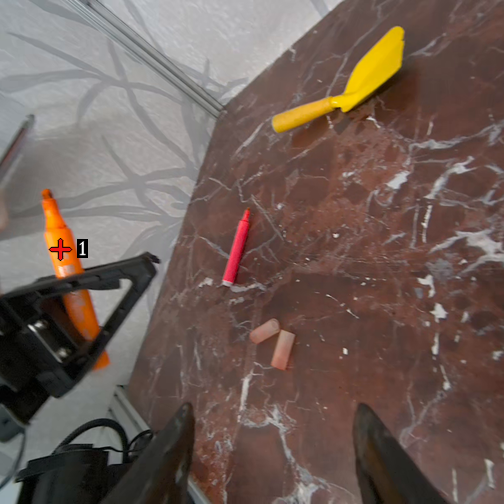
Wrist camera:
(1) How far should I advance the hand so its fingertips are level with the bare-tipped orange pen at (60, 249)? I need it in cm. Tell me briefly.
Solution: 11 centimetres from the fingertips.
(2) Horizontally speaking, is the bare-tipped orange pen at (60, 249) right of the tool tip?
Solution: No
